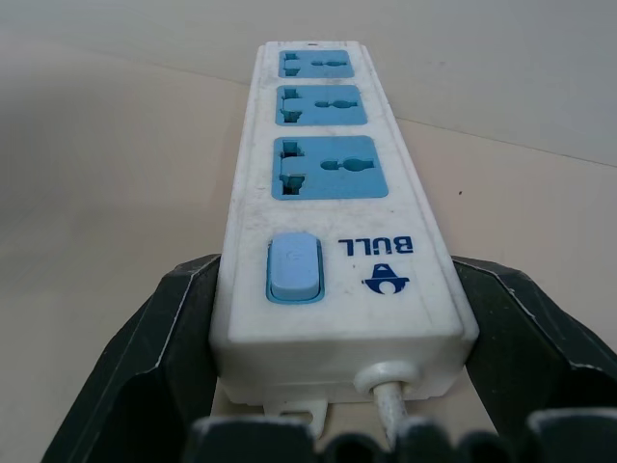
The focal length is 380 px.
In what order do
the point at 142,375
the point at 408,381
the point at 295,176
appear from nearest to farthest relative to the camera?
the point at 142,375, the point at 408,381, the point at 295,176

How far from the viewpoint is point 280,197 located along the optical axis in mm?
103

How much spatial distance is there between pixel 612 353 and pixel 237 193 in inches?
3.44

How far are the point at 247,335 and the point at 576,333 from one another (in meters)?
0.06

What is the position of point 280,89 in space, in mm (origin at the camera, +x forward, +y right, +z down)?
(148, -9, -55)

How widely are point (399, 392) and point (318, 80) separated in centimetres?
12.3

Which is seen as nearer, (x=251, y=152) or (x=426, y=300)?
(x=426, y=300)

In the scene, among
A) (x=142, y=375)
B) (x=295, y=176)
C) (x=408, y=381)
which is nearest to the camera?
(x=142, y=375)

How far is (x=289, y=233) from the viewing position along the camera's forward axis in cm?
8.9

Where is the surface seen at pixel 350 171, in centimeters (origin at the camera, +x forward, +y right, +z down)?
(11.2, 1.4, -1.8)

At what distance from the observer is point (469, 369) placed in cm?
8.0

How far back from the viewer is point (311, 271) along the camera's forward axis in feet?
0.27

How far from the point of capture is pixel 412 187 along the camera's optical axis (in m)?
0.11

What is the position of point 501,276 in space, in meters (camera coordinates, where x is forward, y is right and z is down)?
(0.074, 0.039, 0.009)

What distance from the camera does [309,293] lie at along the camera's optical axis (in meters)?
0.08

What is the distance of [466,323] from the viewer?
0.251 feet

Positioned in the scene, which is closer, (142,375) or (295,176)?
(142,375)

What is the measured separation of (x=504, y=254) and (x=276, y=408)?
10.6 cm

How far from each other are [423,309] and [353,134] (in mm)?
70

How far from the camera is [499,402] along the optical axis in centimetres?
7.0

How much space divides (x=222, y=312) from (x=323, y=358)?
0.02m

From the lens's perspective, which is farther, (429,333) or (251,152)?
(251,152)

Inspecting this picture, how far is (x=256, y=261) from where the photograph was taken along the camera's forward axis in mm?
87
